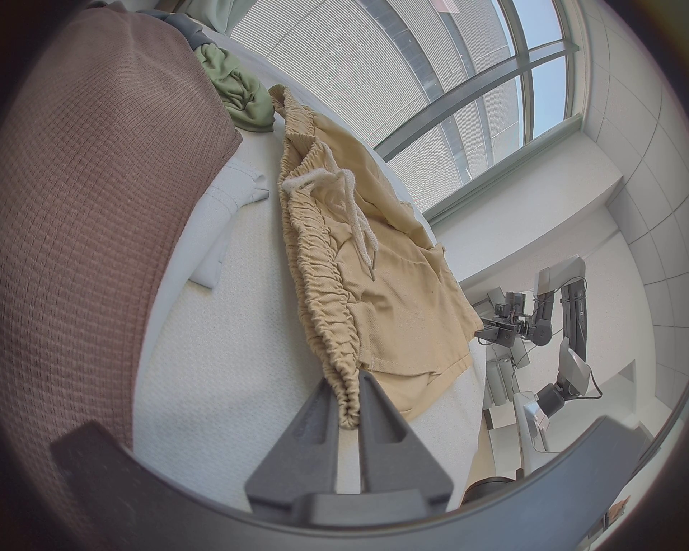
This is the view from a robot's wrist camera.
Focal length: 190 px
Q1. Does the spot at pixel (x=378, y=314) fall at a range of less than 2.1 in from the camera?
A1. No.

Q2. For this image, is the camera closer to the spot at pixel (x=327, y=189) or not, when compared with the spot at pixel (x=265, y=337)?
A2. No.

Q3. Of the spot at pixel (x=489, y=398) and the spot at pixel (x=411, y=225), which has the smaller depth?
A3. The spot at pixel (x=411, y=225).

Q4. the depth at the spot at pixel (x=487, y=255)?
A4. 64.1 in.

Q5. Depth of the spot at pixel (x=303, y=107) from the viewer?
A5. 5.6 in.

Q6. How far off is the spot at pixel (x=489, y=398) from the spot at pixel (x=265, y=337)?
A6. 105.1 in.

